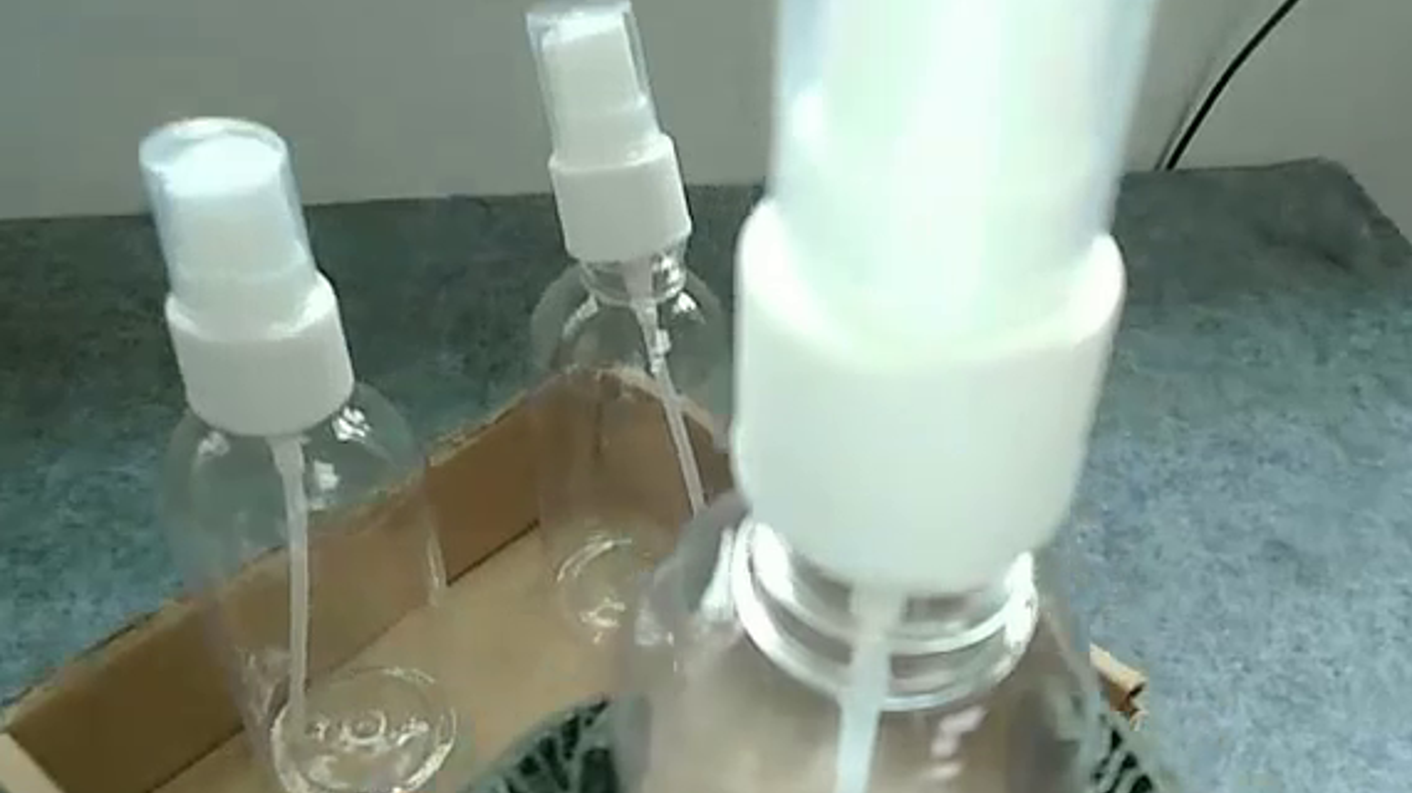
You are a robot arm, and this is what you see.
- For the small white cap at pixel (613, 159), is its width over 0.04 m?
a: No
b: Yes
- a
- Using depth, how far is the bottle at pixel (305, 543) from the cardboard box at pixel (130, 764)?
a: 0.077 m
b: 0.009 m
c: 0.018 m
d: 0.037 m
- a
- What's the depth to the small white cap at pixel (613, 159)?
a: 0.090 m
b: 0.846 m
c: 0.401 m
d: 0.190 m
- d
